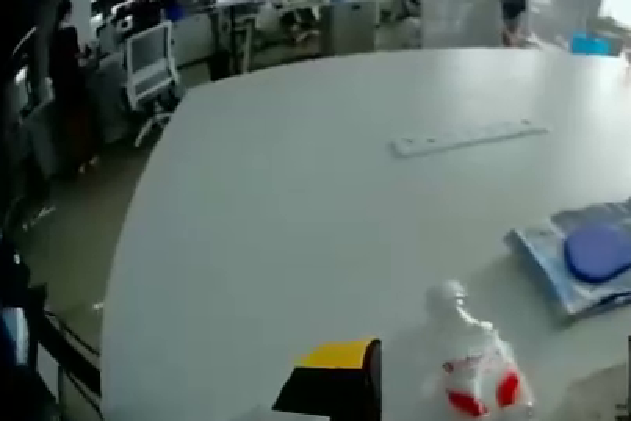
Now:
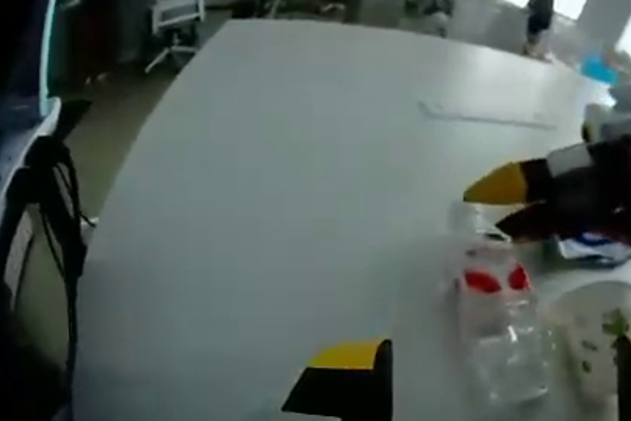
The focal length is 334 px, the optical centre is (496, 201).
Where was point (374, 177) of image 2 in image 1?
[345, 262]
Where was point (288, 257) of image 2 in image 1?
[272, 384]
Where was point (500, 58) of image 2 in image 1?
[482, 59]
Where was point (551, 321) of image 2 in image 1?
[564, 399]
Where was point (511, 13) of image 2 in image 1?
[483, 3]
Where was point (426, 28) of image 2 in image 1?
[401, 37]
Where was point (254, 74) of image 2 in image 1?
[213, 154]
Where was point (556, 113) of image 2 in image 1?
[550, 113]
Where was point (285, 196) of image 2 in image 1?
[256, 309]
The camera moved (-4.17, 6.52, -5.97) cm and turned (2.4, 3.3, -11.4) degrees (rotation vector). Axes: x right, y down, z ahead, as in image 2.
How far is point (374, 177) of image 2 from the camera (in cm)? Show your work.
Match in image 1: (345, 262)
Lens distortion: too large to triangulate
Depth by eye ≈ 34.5 cm
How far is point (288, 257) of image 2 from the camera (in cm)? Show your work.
Match in image 1: (272, 384)
Lens distortion: too large to triangulate
Depth by eye ≈ 22.7 cm
